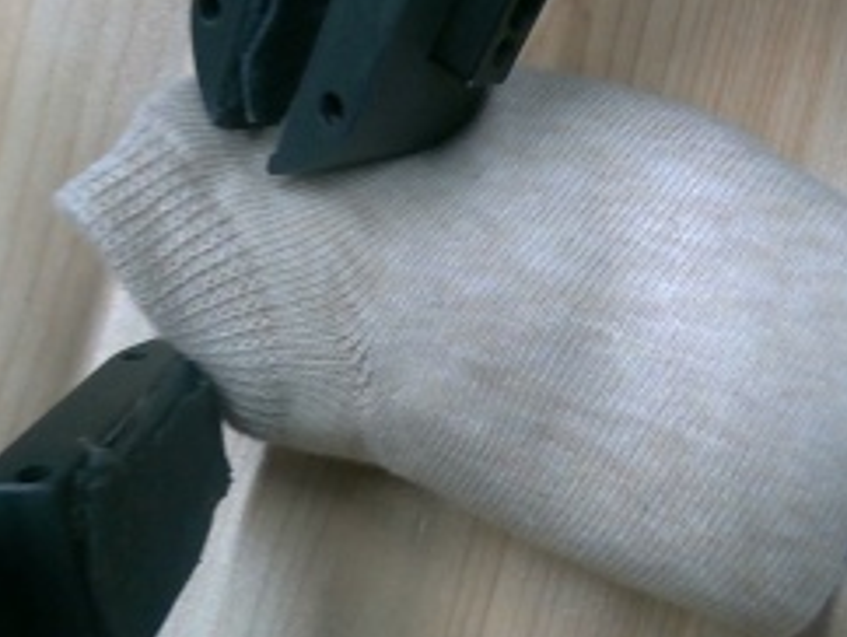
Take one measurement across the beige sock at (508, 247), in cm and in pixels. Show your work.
Real size ≈ 4.7 cm
Edges: (416, 481), (575, 81)
Apparent size = √((575 - 416)² + (481 - 81)²) = 430 px
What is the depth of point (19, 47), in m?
0.122
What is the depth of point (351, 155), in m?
0.075
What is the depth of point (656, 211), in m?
0.075
